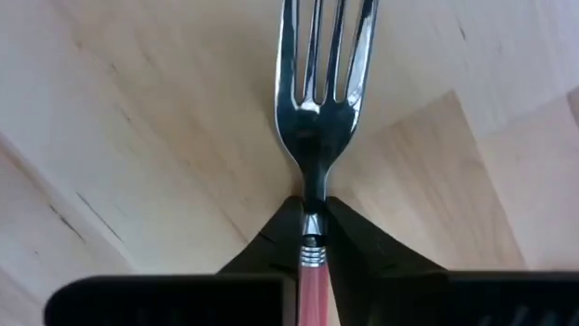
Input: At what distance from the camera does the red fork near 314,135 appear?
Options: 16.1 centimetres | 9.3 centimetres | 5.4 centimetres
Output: 9.3 centimetres
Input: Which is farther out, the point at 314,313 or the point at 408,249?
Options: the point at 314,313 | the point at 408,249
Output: the point at 314,313
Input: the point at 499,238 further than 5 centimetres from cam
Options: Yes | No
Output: Yes
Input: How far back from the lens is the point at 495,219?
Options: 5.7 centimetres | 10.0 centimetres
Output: 10.0 centimetres
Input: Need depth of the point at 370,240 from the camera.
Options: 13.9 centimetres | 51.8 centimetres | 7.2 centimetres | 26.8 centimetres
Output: 7.2 centimetres
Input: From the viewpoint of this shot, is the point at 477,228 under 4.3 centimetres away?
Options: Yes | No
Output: No
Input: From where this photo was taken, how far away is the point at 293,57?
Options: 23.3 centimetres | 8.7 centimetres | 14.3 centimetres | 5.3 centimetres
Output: 8.7 centimetres
